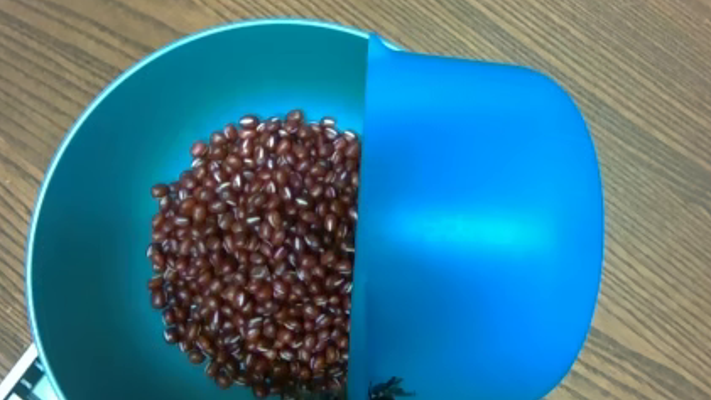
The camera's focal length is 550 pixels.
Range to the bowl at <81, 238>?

19.6 cm

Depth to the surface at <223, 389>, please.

22.2 cm

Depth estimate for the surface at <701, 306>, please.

28.7 cm

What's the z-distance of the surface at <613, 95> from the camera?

29.8 cm

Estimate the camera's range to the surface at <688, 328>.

28.5 cm

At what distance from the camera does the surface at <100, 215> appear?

20.4 cm

